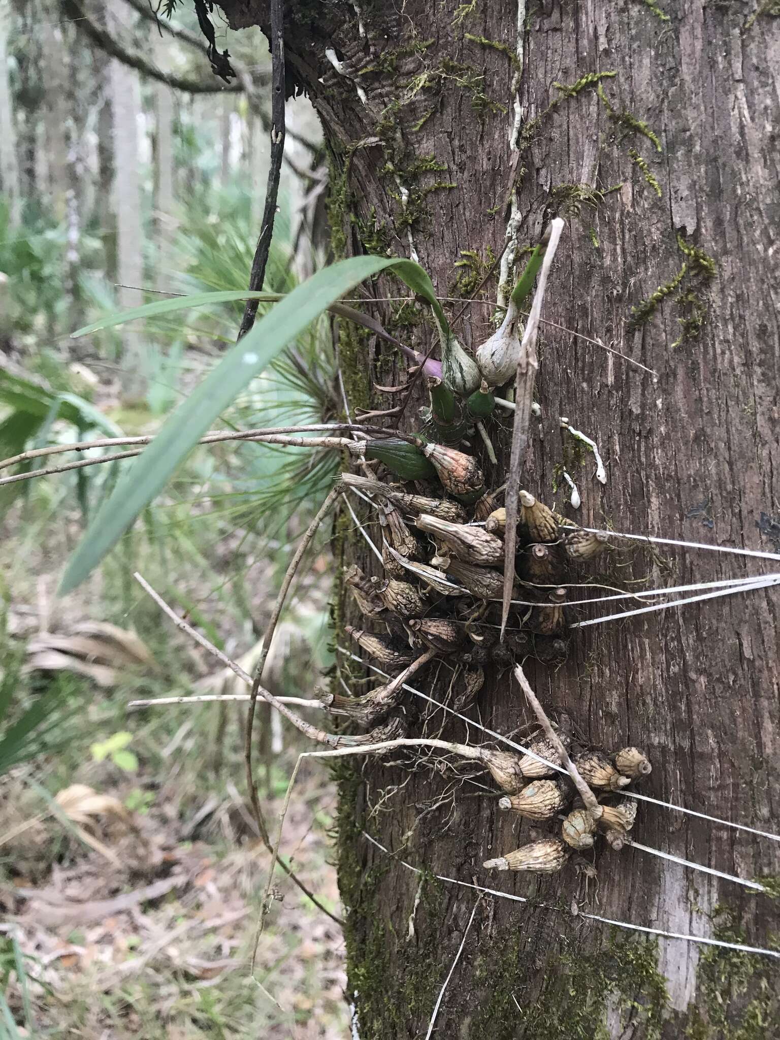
**Measure the straight-line distance from the narrow green leaf @ <236, 294> to the thin branch @ <523, 417>.
a: 11.3 cm
b: 18.7 cm**
a: 11.3 cm

**Depth of the thin branch @ <523, 417> from the viewer?
a: 17.4 cm
b: 11.4 cm
c: 26.7 cm**
c: 26.7 cm

**Before I go further, how long is the thin branch @ <523, 417>?
a: 4.1 cm
b: 15.6 cm
c: 2.1 cm
d: 7.9 cm**
b: 15.6 cm

**What's the depth to the narrow green leaf @ <236, 294>?
a: 9.0 cm
b: 26.2 cm
c: 15.4 cm
d: 5.3 cm**
b: 26.2 cm

